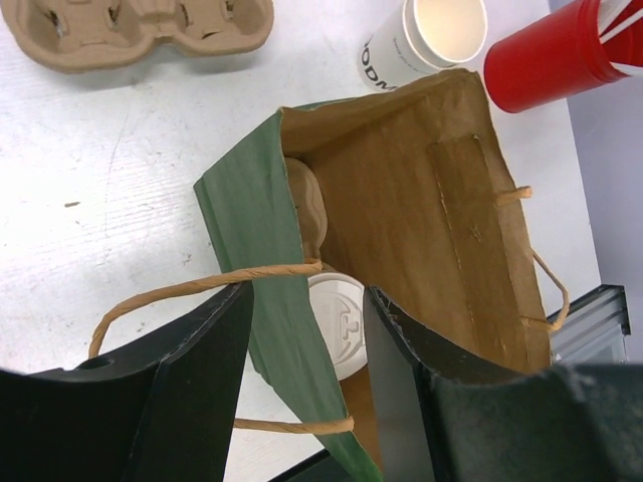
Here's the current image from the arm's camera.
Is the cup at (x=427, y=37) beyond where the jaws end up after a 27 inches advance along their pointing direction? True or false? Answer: false
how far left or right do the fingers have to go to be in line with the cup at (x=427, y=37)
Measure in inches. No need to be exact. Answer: right: 4 inches
